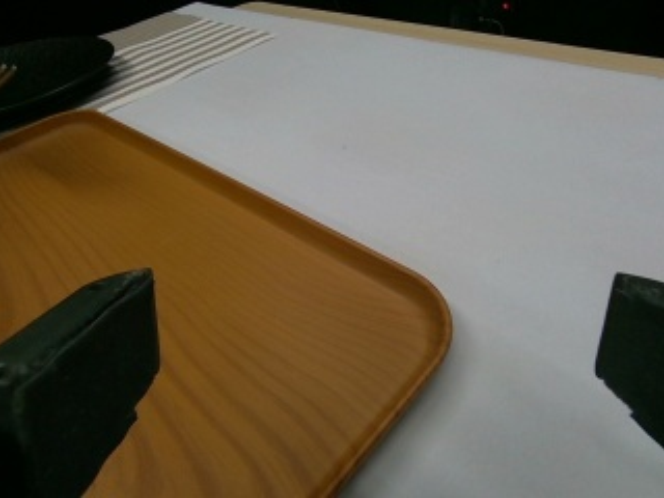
Please tell me the depth of point [187, 164] as seen from the camera.
A) 301 mm
B) 598 mm
A) 301 mm

Please tell me the depth of point [526, 291] as seen from the camera.
A) 204 mm
B) 443 mm
A) 204 mm

Please tell me the depth of point [312, 75] as seen from the camera.
A) 406 mm
B) 242 mm
A) 406 mm

Please tell me the depth of point [94, 413] as seen from the camera.
A) 68 mm
B) 44 mm
C) 105 mm
D) 162 mm
A) 68 mm

Please tell me the depth of point [631, 90] as seen from the camera.
A) 324 mm
B) 474 mm
A) 324 mm

Please tell me the depth of point [451, 355] as seen from the camera.
A) 185 mm
B) 325 mm
A) 185 mm

